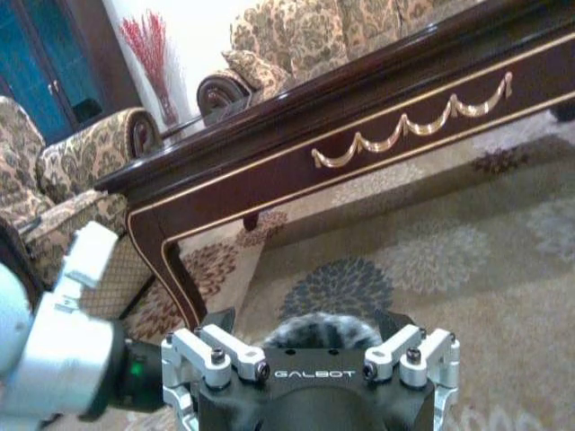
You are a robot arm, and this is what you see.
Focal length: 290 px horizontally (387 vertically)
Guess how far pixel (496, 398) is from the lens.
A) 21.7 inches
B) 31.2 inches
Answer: A
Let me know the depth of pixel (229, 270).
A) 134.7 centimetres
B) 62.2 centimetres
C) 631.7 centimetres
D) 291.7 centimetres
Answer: A
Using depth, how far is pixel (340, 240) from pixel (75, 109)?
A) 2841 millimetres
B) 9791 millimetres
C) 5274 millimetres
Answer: A
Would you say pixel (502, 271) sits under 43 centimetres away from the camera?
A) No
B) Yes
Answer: A
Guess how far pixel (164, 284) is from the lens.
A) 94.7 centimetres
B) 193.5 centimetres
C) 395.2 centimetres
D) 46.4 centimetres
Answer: A
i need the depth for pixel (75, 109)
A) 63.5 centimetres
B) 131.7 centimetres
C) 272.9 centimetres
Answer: C
